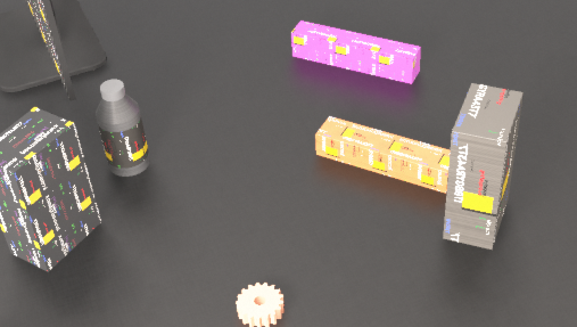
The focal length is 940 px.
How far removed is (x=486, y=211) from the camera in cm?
109.6

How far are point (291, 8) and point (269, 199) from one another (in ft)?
1.49

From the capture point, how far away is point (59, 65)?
1251mm

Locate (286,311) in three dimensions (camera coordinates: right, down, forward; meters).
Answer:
(-0.003, 0.171, 1.080)

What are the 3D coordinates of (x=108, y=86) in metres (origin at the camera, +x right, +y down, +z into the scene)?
(-0.229, -0.098, 1.209)

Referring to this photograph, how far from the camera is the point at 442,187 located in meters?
1.21

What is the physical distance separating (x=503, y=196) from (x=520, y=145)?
0.562 ft

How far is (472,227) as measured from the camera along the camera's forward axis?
1120 millimetres

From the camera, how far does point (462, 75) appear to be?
139.8 cm

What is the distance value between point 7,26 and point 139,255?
0.58 metres

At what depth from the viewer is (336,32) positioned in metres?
1.42

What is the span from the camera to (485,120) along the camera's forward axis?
3.445 feet

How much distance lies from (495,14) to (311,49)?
1.035 feet

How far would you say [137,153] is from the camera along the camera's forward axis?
4.114 ft

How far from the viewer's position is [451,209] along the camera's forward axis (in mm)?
1114

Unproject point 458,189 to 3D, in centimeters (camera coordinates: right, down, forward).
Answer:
(19.7, 3.0, 109.1)
